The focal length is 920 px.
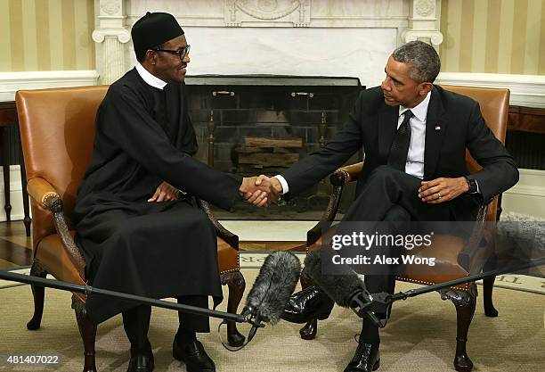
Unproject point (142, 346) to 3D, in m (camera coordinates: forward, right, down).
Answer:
(3.57, -0.50, 0.62)

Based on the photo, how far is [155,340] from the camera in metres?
4.03

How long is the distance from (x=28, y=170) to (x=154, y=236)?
0.79 metres

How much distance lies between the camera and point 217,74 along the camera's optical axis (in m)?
6.45

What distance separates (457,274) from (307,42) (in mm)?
3136

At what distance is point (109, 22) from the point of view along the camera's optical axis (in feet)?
20.7

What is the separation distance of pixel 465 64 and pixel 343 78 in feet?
2.83

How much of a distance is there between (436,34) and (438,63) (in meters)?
2.64

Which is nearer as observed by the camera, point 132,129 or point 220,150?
point 132,129

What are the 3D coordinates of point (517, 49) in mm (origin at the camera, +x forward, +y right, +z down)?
(6250, 1658, -921)

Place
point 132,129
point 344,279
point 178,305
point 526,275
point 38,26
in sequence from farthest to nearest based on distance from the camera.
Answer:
point 38,26, point 526,275, point 132,129, point 344,279, point 178,305

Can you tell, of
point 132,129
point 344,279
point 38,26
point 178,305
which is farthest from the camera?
point 38,26

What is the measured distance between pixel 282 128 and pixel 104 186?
112 inches

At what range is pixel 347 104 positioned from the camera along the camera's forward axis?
21.1ft

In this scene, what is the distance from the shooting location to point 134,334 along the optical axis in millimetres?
3547

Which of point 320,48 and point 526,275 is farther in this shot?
point 320,48

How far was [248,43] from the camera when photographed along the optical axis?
645cm

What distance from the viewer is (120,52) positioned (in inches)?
250

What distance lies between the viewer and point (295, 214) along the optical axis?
21.4ft

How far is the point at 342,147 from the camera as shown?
4047 mm

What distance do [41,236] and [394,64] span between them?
1.64 metres

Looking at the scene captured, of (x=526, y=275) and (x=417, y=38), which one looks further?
(x=417, y=38)

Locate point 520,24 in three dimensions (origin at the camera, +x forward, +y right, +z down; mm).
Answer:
(6215, 1667, -1083)
